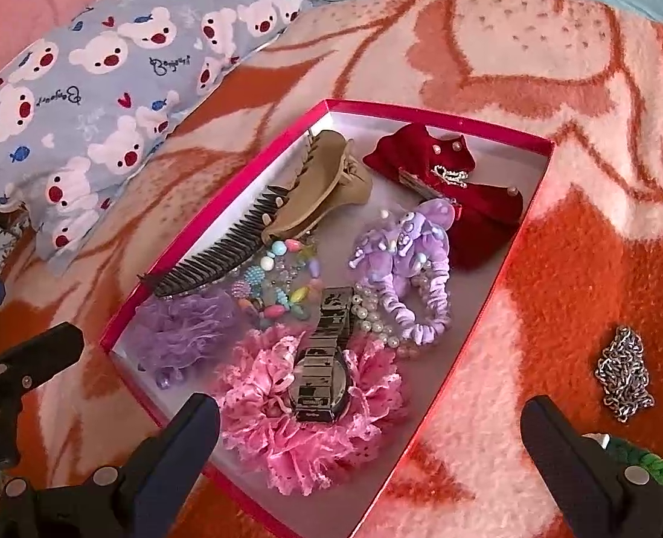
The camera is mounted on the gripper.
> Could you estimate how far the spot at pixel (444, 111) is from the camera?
Its depth is about 306mm.
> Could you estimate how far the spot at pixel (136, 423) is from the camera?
Its depth is about 205mm.
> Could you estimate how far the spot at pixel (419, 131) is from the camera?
Its depth is about 255mm.
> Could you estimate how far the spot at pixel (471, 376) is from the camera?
Its depth is about 176mm.
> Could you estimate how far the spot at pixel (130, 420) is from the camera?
Its depth is about 207mm.
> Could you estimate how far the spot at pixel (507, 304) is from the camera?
Its depth is about 194mm.
